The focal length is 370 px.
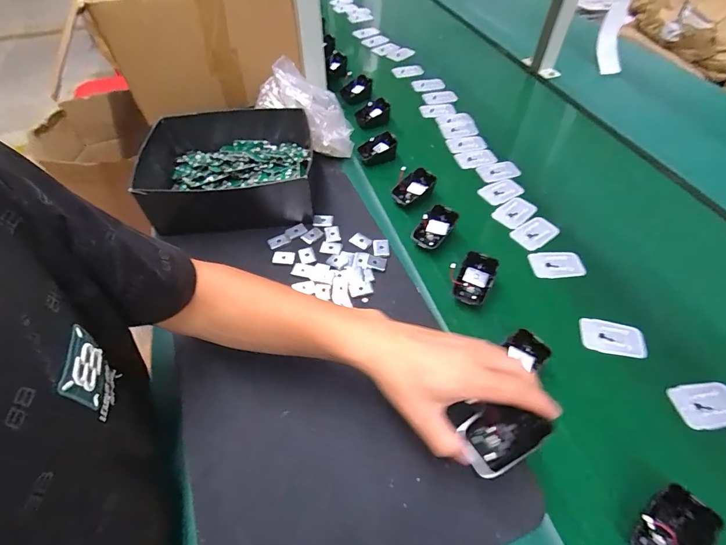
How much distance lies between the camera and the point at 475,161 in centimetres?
67.2

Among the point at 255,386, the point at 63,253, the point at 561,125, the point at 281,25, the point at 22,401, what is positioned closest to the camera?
the point at 22,401

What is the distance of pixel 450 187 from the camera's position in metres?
0.639

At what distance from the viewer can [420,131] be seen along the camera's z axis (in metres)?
0.770

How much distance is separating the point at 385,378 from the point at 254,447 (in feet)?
0.545

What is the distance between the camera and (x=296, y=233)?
0.543 meters

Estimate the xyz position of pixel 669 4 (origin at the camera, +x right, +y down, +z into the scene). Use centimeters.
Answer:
(109.6, -95.9, 132.8)

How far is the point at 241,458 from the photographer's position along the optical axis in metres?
0.362

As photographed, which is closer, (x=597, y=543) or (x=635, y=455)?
(x=597, y=543)

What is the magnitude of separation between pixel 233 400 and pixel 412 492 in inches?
8.00

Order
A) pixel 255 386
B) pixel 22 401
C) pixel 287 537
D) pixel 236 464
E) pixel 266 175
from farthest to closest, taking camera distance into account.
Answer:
1. pixel 266 175
2. pixel 255 386
3. pixel 236 464
4. pixel 287 537
5. pixel 22 401

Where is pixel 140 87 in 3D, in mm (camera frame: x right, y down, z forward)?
(-412, -343, 689)

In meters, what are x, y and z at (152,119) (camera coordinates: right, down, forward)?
(-0.414, -0.301, 0.729)

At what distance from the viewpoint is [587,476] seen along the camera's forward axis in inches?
14.36

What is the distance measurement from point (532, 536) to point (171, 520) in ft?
1.005

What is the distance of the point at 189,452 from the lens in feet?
1.175

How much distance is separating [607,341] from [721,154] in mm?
570

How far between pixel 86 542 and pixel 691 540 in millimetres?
448

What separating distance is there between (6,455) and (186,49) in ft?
2.334

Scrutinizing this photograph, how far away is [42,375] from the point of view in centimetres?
19.4

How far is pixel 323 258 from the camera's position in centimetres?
51.5

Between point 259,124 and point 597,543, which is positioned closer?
point 597,543

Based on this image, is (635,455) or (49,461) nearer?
(49,461)
